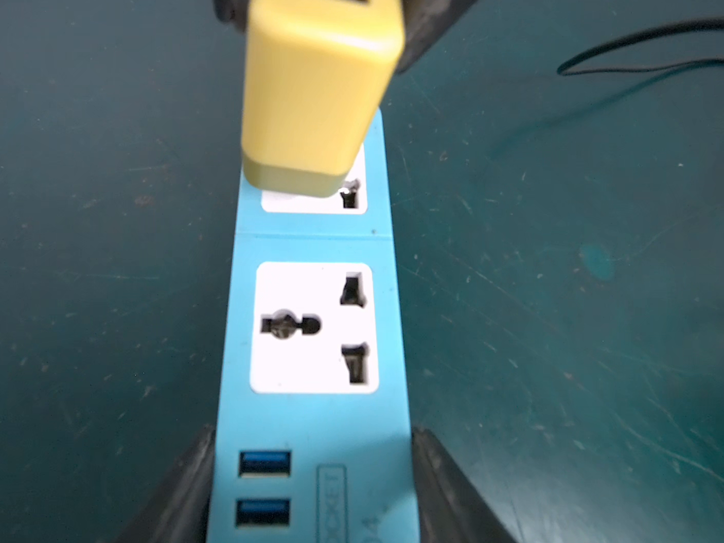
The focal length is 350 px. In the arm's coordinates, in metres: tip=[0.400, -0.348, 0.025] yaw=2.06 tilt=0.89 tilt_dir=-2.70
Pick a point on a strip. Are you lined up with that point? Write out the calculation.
Strip: pixel (310, 328)
Where the gripper would land if lowered straight down: (316, 451)
Offset right in the image: about -0.001 m
Offset up in the image: about 0.029 m
Image right, in the arm's axes = (cos(yaw), sin(yaw)) = (cos(2.06), sin(2.06)) = (-0.470, 0.883)
Image up, in the arm's axes = (-sin(yaw), cos(yaw)) = (-0.883, -0.470)
Move = offset right * image right + offset up * image up = -0.001 * (-0.470, 0.883) + 0.029 * (-0.883, -0.470) = (-0.025, -0.015) m
Target = tip + move = (0.400, -0.348) + (-0.025, -0.015) = (0.375, -0.363) m
Length of the move = sqrt((-0.025)^2 + (-0.015)^2) = 0.029 m
Lined up (within 0.02 m)? 0.029 >= 0.02, so no
